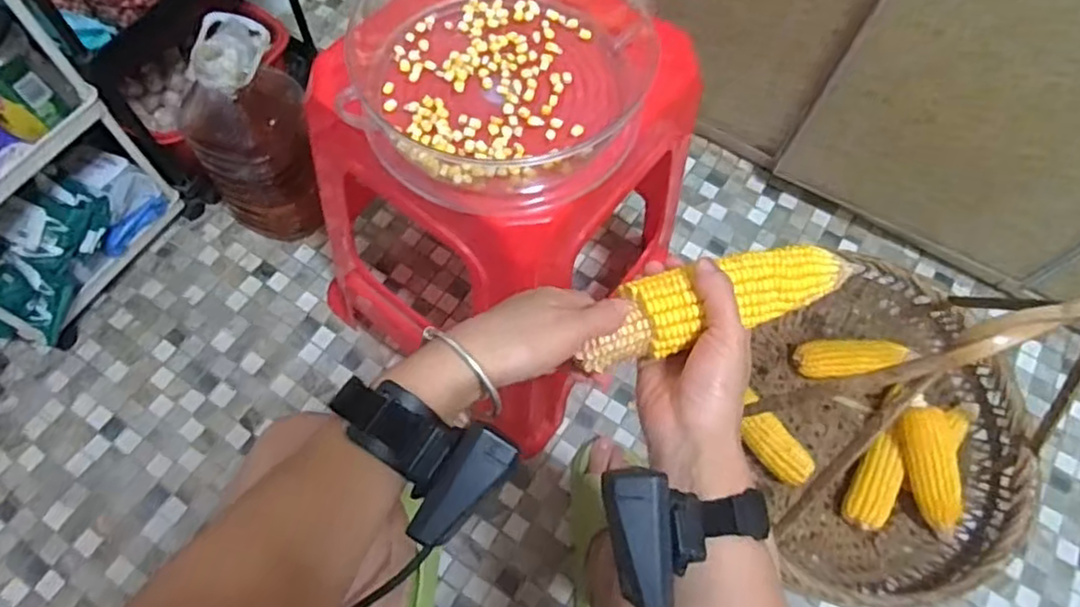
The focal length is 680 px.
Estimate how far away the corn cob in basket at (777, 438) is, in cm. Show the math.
Edges: (744, 398), (812, 474)
Physical span ≈ 13.0 cm
Span in the image = sqrt((812 - 744)^2 + (474 - 398)^2) = 102 px
Depth = focal length * physical span / span in the image = 680 * 13.0 / 102 = 86.7 cm
